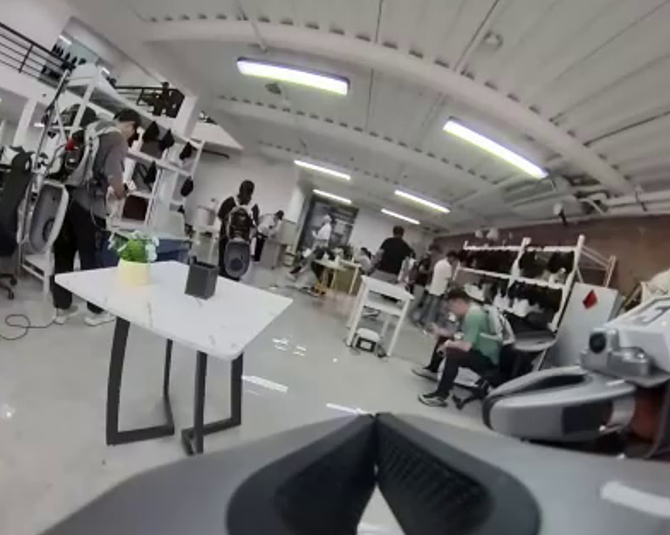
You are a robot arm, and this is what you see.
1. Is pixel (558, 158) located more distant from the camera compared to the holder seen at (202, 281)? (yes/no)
Yes.
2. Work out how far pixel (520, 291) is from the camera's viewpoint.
9.0 feet.
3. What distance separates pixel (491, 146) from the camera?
7.1 feet.
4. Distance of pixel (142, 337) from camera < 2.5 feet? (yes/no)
No.
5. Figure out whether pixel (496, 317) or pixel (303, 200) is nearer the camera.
Pixel (496, 317).
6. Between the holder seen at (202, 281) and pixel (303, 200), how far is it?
14.6 feet.
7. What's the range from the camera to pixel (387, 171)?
15.9 feet.
